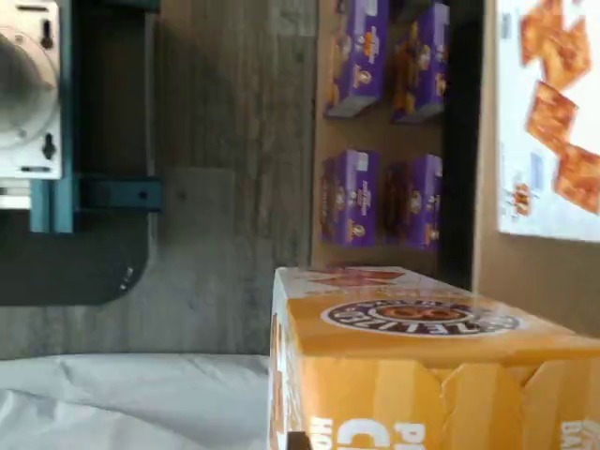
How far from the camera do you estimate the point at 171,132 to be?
1.025 m

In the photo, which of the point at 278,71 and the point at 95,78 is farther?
the point at 278,71

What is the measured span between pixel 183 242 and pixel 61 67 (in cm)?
46.7

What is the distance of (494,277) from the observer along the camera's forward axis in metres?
0.358

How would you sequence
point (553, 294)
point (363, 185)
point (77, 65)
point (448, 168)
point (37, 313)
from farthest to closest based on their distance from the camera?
1. point (37, 313)
2. point (363, 185)
3. point (77, 65)
4. point (448, 168)
5. point (553, 294)

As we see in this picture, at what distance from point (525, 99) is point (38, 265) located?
58.5 centimetres

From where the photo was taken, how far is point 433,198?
32.45 inches

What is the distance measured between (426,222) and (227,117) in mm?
435

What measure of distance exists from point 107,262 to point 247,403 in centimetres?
42.4

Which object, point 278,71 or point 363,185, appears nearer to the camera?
point 363,185

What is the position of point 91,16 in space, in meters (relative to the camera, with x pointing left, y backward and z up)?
(0.258, -0.679, 0.261)

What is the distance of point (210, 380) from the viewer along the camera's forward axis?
0.991m

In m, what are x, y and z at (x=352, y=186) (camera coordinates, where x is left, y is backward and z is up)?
(-0.063, -0.803, 0.070)

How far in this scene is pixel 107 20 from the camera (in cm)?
68.6

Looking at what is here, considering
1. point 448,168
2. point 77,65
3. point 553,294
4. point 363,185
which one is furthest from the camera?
point 363,185

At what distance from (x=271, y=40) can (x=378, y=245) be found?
0.425 meters

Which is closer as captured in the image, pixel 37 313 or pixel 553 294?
pixel 553 294

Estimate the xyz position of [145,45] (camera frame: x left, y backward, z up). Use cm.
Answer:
(20.0, -70.0, 23.3)

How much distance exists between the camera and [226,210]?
1047mm

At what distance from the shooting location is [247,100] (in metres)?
1.046

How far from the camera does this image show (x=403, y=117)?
0.950 m

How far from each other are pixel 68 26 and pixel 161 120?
0.403m

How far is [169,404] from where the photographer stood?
997mm
